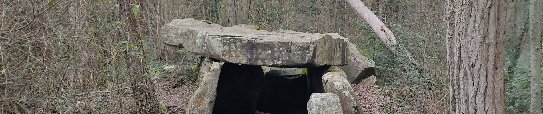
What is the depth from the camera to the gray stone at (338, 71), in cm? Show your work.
Edge pixels: (329, 68), (347, 76)
Actual span across the view ≈ 32.8 cm
Apparent span = √((347 − 329)² + (76 − 68)²) = 20 px
Focal length ≈ 370 px
Distance from the camera = focal length × actual span ÷ apparent span = 370 × 32.8 ÷ 20 = 606.8 cm
